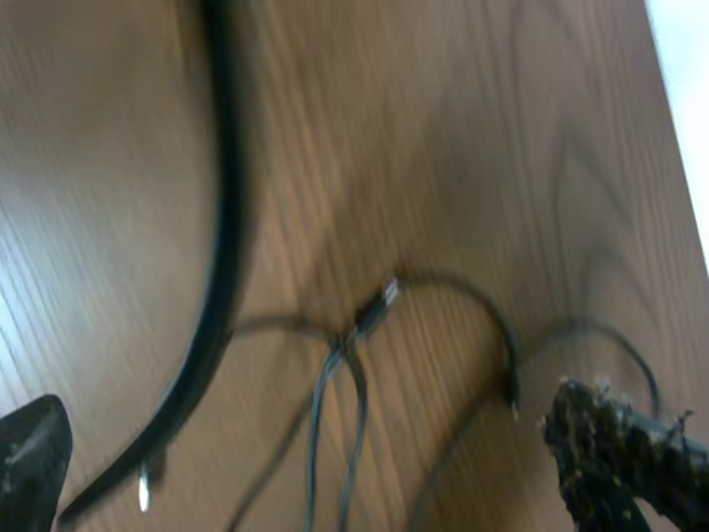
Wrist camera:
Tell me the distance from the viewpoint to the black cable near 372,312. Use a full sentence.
The camera depth at the black cable near 372,312 is 0.333 m.

